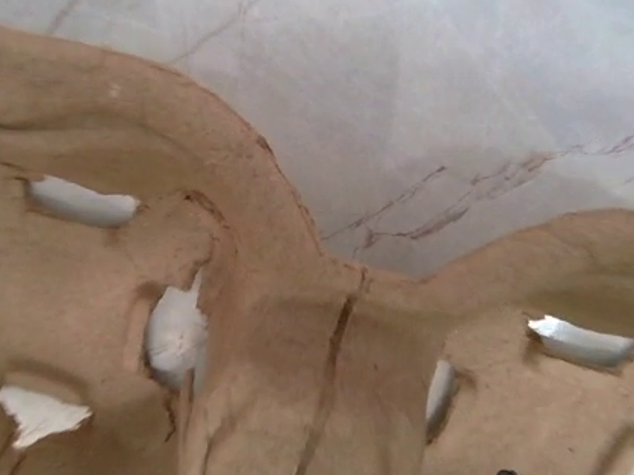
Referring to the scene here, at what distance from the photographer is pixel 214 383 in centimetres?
8.7

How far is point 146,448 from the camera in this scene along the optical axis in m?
0.127

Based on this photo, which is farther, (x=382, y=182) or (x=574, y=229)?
(x=382, y=182)

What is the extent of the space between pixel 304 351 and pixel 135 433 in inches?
2.64

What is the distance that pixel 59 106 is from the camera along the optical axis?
0.072m

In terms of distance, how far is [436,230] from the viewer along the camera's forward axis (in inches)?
4.75

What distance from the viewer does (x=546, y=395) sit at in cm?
12.9

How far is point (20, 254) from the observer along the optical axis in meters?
0.120

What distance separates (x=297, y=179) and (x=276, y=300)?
1.68 inches

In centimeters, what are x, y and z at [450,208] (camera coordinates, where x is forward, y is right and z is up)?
(12.0, 2.6, 0.6)

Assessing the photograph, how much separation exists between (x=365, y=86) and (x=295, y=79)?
13mm

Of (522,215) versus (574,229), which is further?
(522,215)

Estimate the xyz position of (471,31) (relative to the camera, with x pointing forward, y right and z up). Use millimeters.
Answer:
(112, 27, 37)

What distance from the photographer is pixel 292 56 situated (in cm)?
11.3

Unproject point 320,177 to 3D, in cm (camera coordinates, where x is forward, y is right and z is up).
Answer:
(11.8, 0.0, 1.1)

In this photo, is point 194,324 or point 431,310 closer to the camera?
point 431,310

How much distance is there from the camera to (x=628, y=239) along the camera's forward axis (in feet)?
0.243

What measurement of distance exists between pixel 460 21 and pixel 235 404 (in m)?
0.078

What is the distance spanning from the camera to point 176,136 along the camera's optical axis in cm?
7.3

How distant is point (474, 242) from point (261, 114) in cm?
4.9

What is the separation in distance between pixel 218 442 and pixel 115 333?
5.0cm
